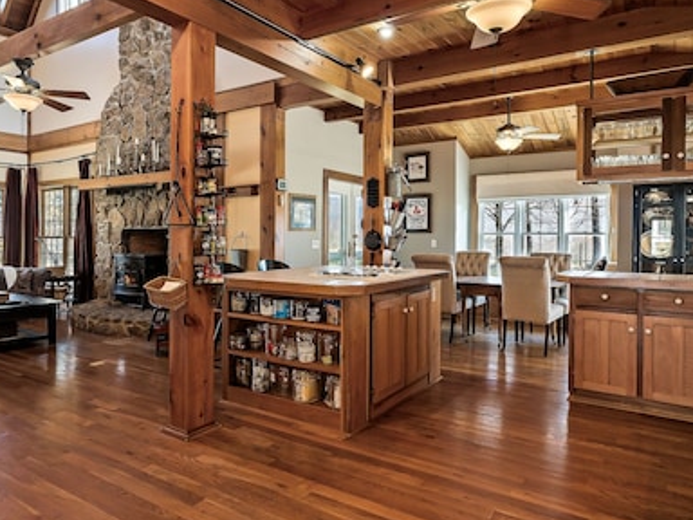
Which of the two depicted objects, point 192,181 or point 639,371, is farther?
point 639,371

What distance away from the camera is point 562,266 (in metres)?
6.55

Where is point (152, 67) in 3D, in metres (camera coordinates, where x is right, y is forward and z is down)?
(-2.71, 6.77, -2.68)

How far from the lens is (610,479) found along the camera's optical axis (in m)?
2.68

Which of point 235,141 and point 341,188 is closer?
point 235,141

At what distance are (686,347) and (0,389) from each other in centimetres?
492

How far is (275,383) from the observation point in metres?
3.52

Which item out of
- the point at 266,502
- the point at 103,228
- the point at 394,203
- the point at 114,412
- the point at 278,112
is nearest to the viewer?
the point at 266,502

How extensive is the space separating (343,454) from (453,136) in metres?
6.28

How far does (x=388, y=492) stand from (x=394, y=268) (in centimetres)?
222

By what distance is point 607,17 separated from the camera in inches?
161

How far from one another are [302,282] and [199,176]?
3.00ft

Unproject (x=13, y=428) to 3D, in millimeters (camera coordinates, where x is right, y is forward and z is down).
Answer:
(-2079, 3155, 1043)

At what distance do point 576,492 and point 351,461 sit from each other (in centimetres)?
110

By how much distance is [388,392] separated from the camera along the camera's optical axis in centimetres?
356

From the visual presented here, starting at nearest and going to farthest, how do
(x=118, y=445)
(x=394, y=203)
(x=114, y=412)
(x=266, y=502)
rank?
(x=266, y=502), (x=118, y=445), (x=114, y=412), (x=394, y=203)

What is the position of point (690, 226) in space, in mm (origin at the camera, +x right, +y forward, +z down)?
(4450, 6817, -459)

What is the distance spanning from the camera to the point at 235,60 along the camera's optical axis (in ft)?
20.4

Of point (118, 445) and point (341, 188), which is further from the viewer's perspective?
point (341, 188)

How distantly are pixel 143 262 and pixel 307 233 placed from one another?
7.52 ft

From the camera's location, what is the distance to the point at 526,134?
6.19 m

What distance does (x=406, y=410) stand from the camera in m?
3.63

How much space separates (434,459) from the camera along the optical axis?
287cm
